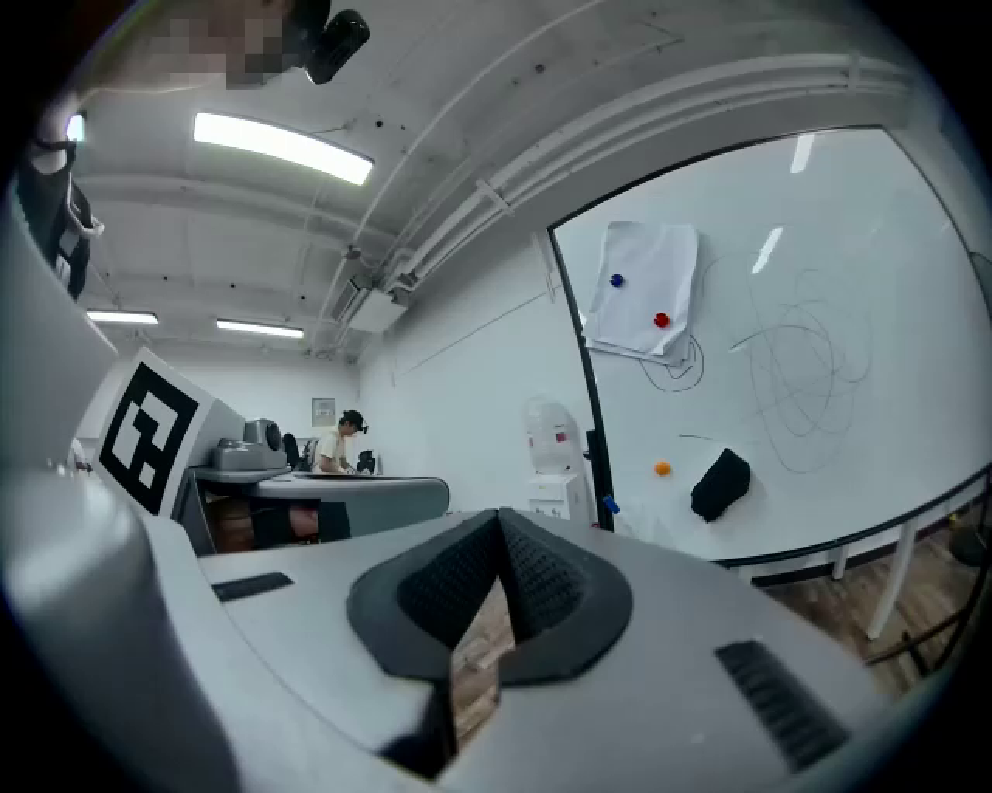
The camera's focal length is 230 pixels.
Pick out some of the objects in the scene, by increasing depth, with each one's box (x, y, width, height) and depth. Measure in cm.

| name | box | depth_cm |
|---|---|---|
| white paper sheet | [584, 221, 115, 143] | 43.9 |
| framed wall picture | [312, 398, 24, 29] | 406.6 |

